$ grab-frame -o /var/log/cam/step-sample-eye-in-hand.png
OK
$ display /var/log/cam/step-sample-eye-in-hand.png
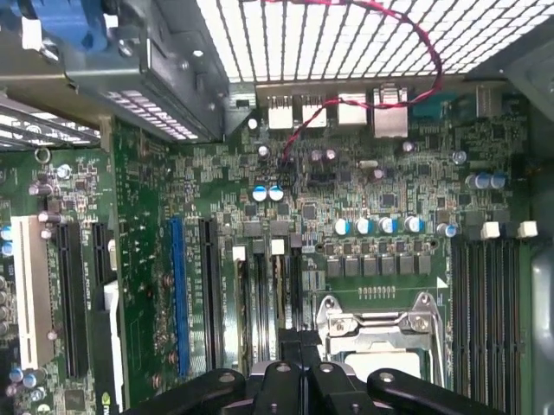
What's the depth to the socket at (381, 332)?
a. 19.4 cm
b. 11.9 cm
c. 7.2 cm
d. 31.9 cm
a.
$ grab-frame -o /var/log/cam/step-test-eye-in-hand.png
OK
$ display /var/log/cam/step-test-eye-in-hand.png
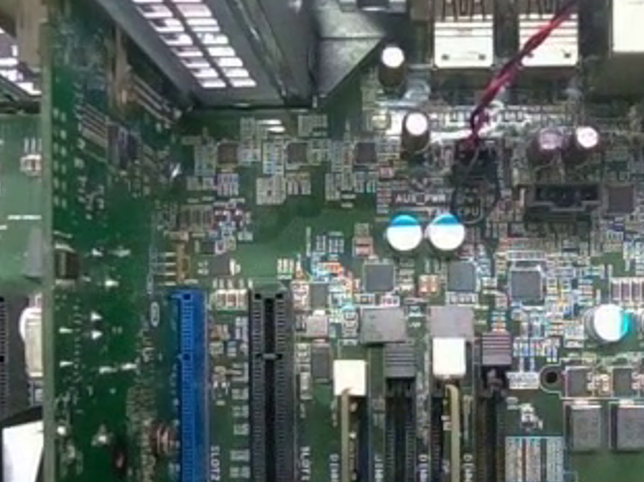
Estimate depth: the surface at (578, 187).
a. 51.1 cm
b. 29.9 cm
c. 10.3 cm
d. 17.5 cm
d.
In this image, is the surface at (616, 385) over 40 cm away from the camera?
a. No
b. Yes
a.
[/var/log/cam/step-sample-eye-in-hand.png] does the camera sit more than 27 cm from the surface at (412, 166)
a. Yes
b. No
b.
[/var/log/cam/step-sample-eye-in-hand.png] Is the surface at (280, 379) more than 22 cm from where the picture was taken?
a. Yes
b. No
b.
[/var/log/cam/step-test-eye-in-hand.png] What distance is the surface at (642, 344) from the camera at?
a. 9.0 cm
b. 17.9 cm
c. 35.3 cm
b.
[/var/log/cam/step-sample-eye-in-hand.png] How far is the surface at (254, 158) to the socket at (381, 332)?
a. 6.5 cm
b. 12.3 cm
b.
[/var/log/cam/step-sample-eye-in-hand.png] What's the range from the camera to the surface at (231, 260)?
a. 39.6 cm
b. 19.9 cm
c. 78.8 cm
b.
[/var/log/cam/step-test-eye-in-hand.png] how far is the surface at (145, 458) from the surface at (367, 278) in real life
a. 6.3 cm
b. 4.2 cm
a.
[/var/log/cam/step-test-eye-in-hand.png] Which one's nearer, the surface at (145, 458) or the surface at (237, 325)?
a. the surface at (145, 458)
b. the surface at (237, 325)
a.
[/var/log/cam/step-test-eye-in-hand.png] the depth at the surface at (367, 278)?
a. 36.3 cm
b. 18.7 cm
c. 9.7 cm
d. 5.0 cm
b.
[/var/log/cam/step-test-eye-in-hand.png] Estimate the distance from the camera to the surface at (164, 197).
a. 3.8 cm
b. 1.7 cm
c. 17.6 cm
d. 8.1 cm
c.
